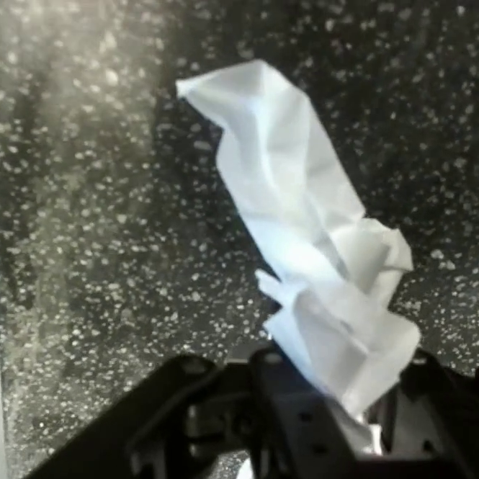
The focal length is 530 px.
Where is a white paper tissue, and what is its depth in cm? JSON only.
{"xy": [338, 258], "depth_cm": 12.9}
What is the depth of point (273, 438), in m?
0.092
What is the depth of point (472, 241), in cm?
17.1
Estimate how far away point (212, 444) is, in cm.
11.8
